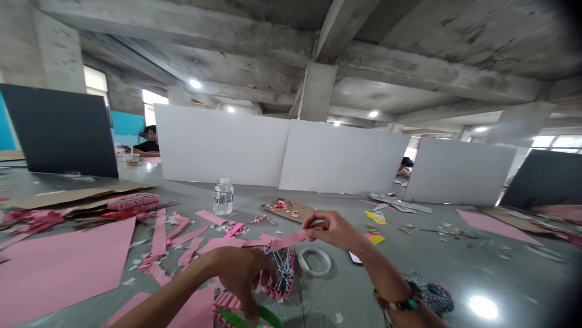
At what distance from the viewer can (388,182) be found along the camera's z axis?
111.1 centimetres

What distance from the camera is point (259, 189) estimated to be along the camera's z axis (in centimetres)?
98.3

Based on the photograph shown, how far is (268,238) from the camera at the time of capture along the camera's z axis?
19.27 inches

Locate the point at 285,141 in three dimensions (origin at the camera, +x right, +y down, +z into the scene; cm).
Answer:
(-4.7, -17.5, 88.5)

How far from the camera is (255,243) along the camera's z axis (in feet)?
1.498

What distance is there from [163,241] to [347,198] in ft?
3.104

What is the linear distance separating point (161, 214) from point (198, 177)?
1.524ft

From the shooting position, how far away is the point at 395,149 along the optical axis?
992mm

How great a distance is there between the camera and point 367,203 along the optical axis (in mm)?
932

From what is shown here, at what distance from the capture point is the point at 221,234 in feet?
1.601

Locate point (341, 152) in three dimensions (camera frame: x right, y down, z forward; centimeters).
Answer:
(31.7, -9.2, 94.7)

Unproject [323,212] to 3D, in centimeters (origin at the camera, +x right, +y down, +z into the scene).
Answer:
(6.2, 13.2, 29.1)

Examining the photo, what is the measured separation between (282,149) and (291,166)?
0.528ft

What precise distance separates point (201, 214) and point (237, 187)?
1.278ft

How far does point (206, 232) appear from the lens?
493mm

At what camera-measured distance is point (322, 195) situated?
1.004m

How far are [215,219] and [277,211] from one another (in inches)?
10.29

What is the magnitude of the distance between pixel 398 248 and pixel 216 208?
0.745 metres
